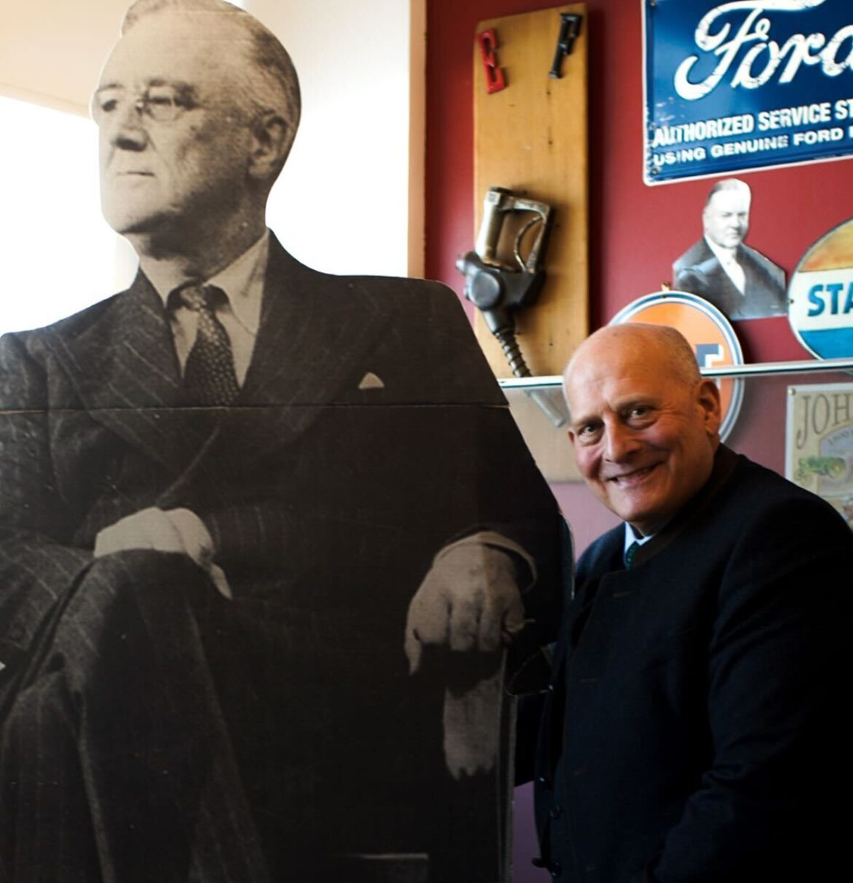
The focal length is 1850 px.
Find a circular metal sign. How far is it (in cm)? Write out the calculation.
Position in the image: (698, 335)
Edge pixels: (657, 293), (742, 401)
Apparent size = √((742 − 657)² + (401 − 293)²) = 137 px
Physical size ≈ 20.6 cm
Distance from the camera = focal length × physical size / apparent size = 1850 × 20.6 / 137 = 278.2 cm
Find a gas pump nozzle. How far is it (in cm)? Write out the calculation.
Position in the image: (509, 275)
Edge pixels: (498, 187), (557, 425)
Apparent size = √((557 − 498)² + (425 − 187)²) = 245 px
Physical size ≈ 38.5 cm
Distance from the camera = focal length × physical size / apparent size = 1850 × 38.5 / 245 = 290.7 cm
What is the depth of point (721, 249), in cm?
279.2
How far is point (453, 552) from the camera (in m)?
1.450
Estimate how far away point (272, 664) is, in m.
1.452
